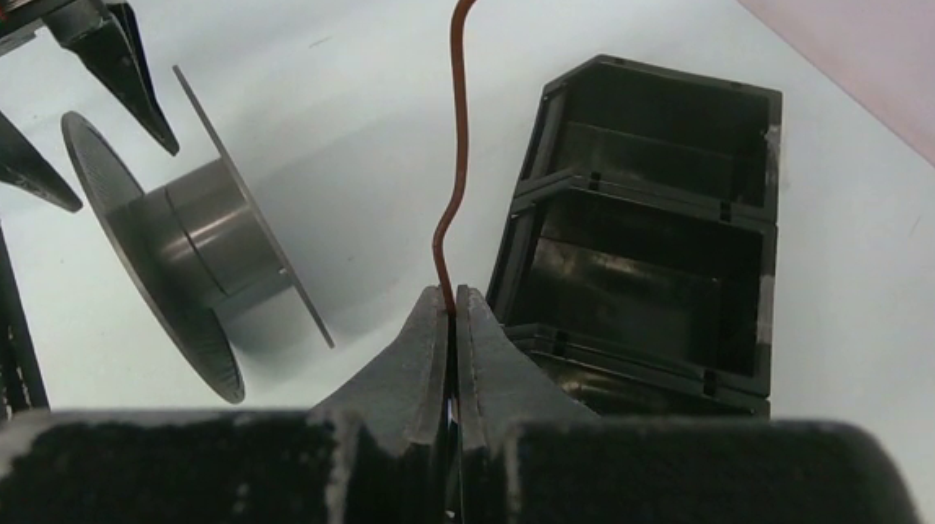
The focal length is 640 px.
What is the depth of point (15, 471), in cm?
3.3
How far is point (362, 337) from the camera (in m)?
0.470
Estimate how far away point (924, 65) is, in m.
0.515
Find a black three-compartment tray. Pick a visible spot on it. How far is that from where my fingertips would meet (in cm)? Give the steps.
Where the fingertips would meet: at (453, 300), depth ≈ 14.9 cm
Black three-compartment tray: at (634, 277), depth ≈ 48.7 cm
Forward = object depth − fingertip depth = 48.7 − 14.9 = 33.8 cm
Right of the fingertips ≈ 13.6 cm
Down from the fingertips ≈ 2.1 cm
Straight-line distance = √(forward² + right² + down²) = √(33.8² + 13.6² + 2.1²) = 36.5 cm
